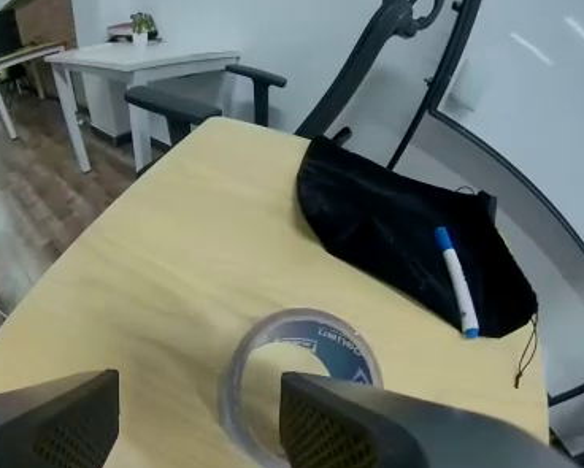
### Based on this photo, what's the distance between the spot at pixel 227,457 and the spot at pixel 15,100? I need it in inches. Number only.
154.5

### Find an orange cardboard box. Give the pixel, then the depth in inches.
Orange cardboard box not visible

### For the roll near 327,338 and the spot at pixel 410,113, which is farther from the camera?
spot at pixel 410,113

